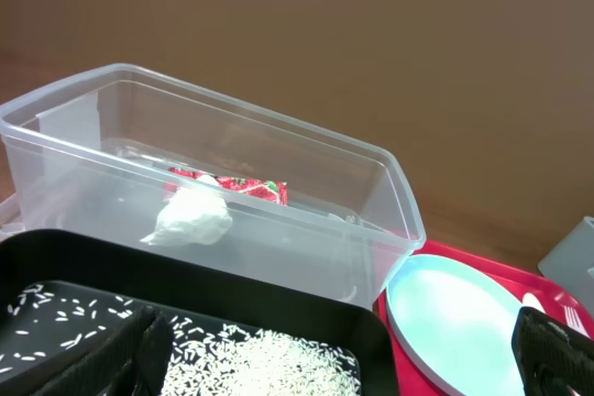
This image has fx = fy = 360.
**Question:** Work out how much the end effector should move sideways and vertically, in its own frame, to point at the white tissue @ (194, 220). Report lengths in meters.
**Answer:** The in-plane displacement from the gripper axis to the white tissue @ (194, 220) amounts to 0.107 meters to the left and 0.055 meters down.

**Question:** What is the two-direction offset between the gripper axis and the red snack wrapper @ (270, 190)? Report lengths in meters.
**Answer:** Move 0.087 meters to the left and 0.106 meters down.

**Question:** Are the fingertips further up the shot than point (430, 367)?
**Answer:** Yes.

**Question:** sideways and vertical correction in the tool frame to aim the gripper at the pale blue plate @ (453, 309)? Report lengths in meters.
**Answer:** The alignment correction needed for the pale blue plate @ (453, 309) in the end effector's frame is 0.119 meters to the right and 0.203 meters down.

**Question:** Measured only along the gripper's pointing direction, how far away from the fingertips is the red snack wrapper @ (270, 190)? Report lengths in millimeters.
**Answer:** Roughly 314 millimeters ahead of the tips.

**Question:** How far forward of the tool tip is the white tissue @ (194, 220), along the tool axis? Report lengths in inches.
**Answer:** 6.0 inches.

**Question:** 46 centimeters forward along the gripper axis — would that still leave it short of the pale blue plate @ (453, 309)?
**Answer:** no

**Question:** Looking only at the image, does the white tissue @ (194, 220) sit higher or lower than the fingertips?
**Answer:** In the image, the white tissue @ (194, 220) appears higher than the fingertips.

